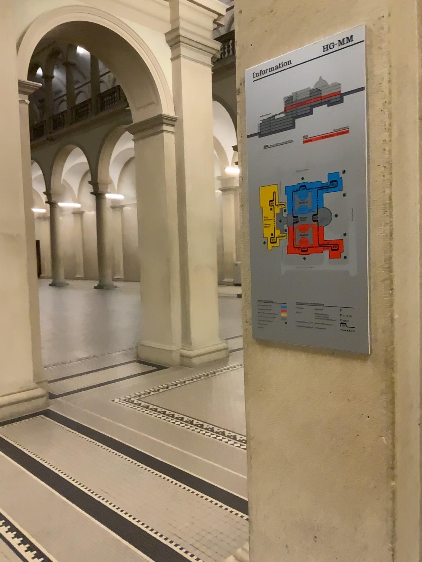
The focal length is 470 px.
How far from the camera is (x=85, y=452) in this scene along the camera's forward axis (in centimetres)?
349

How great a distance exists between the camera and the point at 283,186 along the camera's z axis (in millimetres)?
1476

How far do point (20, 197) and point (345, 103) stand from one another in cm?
383

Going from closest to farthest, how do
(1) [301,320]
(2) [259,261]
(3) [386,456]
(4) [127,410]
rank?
(3) [386,456]
(1) [301,320]
(2) [259,261]
(4) [127,410]

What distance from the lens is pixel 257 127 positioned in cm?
154

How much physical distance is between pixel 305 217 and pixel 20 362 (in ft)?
12.7

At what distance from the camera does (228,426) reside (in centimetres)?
390

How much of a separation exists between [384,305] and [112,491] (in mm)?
2318

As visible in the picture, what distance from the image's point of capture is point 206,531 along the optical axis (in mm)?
2434

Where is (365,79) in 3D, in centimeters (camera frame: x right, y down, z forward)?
(42, -53, 127)

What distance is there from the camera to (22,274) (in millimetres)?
4461

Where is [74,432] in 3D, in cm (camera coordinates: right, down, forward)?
(-112, 130, 387)

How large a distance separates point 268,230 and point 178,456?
2365mm

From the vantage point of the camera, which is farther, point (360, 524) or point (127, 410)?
point (127, 410)

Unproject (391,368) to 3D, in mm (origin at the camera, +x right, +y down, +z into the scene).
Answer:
(498, 259, 1288)

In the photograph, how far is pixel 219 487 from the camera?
2.89m

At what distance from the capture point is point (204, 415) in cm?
415

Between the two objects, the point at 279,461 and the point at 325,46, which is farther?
the point at 279,461

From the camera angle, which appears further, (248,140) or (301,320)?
(248,140)

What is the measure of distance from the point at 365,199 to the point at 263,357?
63 centimetres

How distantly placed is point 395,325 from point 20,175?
408 centimetres

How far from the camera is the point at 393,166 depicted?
1.25m

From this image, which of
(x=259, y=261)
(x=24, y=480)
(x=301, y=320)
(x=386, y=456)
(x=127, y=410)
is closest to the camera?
(x=386, y=456)
